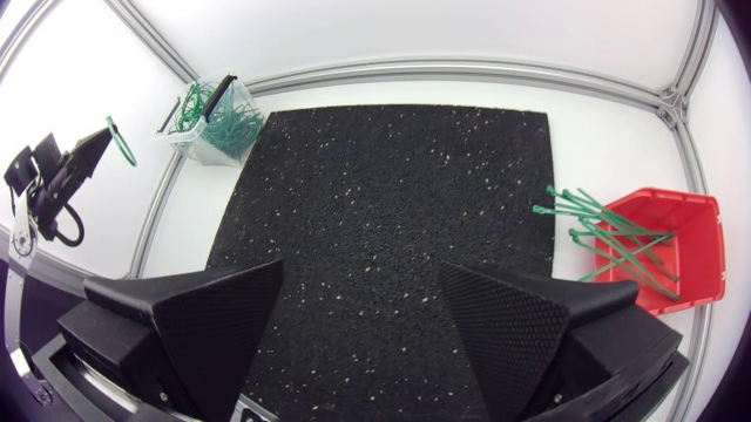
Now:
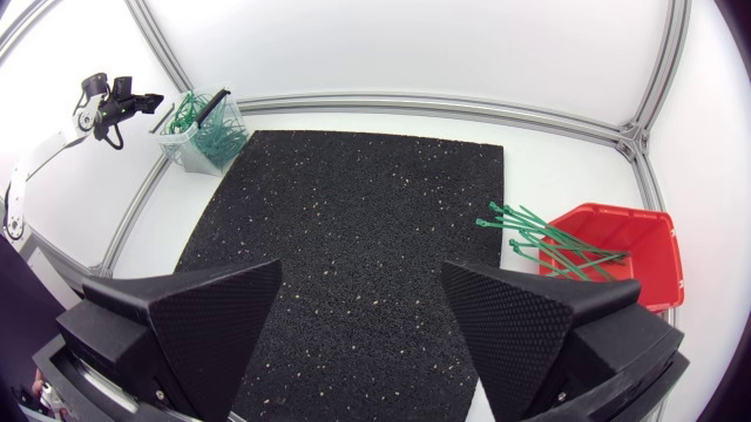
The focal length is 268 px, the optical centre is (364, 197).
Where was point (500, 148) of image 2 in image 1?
[544, 115]
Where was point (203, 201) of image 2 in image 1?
[224, 196]
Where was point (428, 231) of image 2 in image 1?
[477, 215]
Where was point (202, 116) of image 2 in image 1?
[209, 108]
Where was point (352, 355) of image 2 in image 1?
[403, 358]
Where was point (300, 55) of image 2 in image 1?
[310, 26]
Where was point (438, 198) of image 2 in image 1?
[484, 176]
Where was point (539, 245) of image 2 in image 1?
[596, 232]
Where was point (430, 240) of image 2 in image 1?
[479, 226]
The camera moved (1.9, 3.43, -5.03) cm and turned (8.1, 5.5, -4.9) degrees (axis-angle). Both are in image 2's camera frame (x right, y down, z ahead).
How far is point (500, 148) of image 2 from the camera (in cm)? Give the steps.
Match in image 1: (544, 115)
Lens distortion: too large to triangulate
Depth by eye ≈ 45.7 cm
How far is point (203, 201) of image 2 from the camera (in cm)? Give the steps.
Match in image 1: (224, 196)
Lens distortion: too large to triangulate
Depth by eye ≈ 57.2 cm
